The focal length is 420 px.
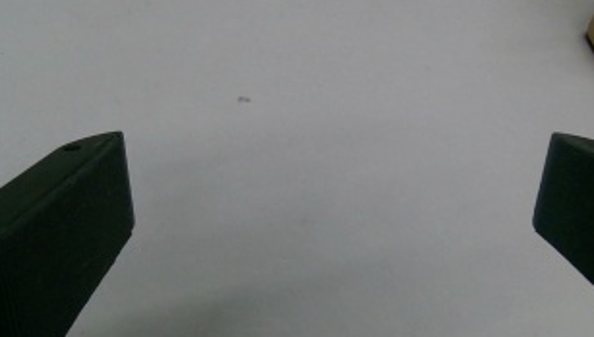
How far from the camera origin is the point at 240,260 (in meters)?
0.136

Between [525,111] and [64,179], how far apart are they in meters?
0.198

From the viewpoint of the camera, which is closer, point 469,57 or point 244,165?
point 244,165

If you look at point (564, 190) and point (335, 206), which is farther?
point (335, 206)

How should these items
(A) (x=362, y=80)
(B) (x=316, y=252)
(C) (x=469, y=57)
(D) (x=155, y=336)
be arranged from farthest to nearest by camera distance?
(C) (x=469, y=57) > (A) (x=362, y=80) > (B) (x=316, y=252) > (D) (x=155, y=336)

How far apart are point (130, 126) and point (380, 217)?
0.096 m

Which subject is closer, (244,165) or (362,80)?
(244,165)

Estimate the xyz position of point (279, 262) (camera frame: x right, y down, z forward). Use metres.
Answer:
(-0.006, 0.030, 0.139)

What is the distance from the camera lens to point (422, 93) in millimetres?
189

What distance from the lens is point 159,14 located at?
179 millimetres

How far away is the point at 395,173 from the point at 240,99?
68 millimetres

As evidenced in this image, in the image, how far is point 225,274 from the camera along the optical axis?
5.25 inches

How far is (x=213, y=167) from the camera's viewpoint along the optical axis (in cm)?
15.0

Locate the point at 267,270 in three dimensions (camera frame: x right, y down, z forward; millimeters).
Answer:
(-9, 32, 137)

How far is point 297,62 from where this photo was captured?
182 mm

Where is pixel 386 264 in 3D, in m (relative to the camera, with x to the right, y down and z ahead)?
(0.031, 0.033, 0.146)

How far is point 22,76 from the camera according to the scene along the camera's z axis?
0.495ft

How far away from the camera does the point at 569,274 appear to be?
0.522 ft

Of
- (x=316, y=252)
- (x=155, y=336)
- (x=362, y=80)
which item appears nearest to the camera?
(x=155, y=336)

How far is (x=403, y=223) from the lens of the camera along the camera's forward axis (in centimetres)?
15.5

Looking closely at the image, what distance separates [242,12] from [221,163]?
0.081m

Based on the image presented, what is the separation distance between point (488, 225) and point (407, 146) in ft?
0.143

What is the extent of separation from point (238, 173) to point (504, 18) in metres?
0.184
